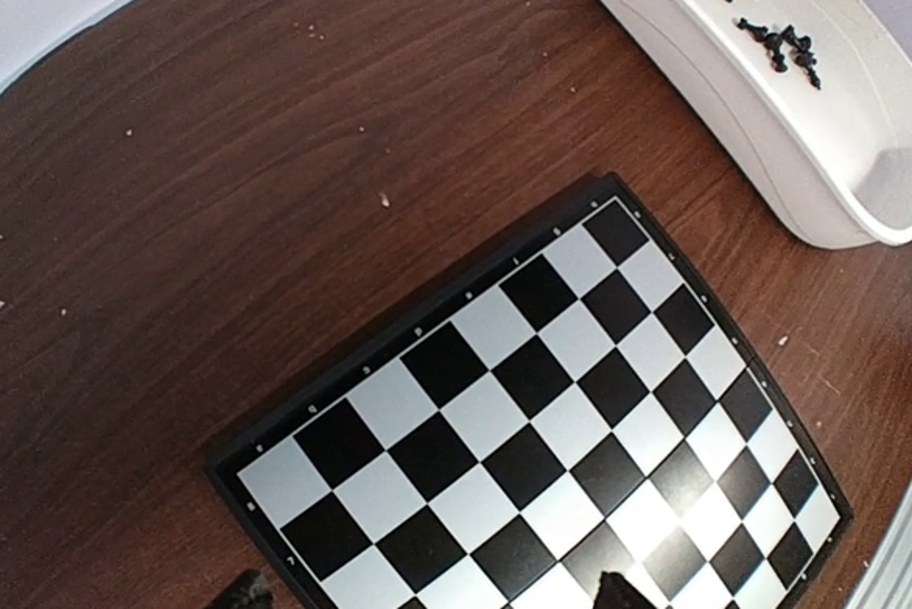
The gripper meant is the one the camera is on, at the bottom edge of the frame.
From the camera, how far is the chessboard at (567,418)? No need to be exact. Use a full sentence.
The range from the camera to the chessboard at (567,418) is 251 mm.
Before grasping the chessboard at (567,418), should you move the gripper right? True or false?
True.
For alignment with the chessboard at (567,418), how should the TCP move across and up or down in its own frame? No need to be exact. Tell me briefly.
It's 66 mm right and 56 mm down.
